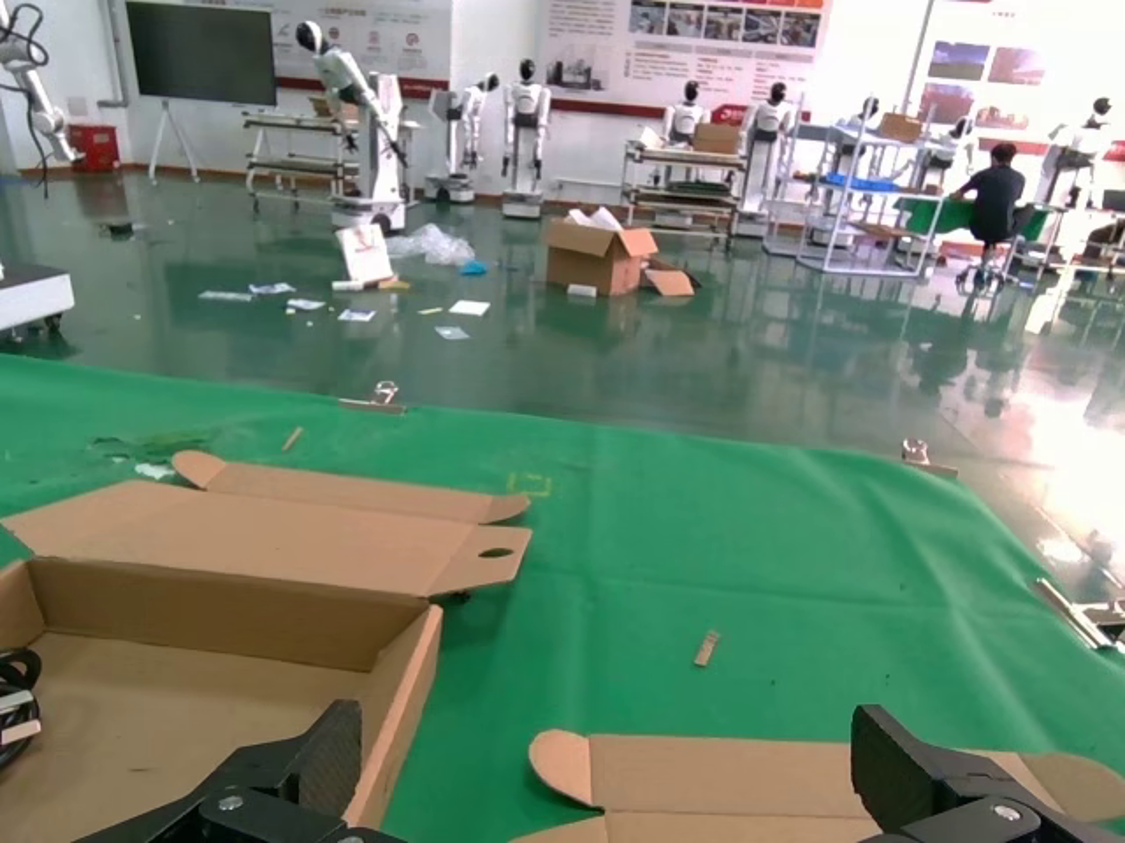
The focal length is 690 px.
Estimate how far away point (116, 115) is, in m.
5.912
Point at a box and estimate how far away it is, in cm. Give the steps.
Location: (600, 259)
Endpoints: (548, 253), (641, 263)
Apparent span = √((641 - 548)² + (263 - 253)²) = 94 px
Actual span ≈ 56.8 cm
Distance = focal length × actual span / apparent span = 690 × 56.8 / 94 = 416.9 cm
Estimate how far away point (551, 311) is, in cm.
391.3
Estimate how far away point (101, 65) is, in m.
5.741
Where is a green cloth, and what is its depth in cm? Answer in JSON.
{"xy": [853, 578], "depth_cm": 52.6}
